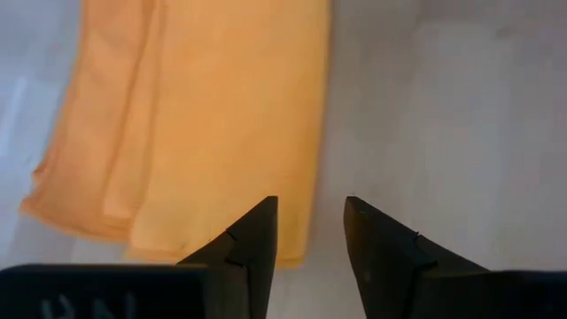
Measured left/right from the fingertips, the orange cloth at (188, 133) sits 7.4 cm left.
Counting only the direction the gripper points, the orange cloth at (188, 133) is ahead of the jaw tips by 8.3 cm.
